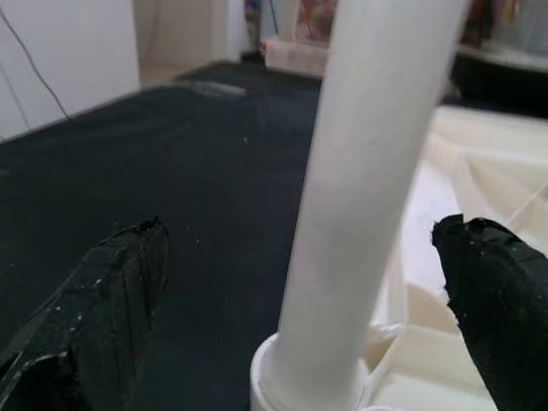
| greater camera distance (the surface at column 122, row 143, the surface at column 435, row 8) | The surface at column 122, row 143 |
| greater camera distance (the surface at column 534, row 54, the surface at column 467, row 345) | The surface at column 534, row 54 |
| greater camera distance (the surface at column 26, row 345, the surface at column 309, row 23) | The surface at column 309, row 23 |
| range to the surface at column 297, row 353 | 16 centimeters |
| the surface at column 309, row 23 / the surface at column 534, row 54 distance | 57 centimeters |
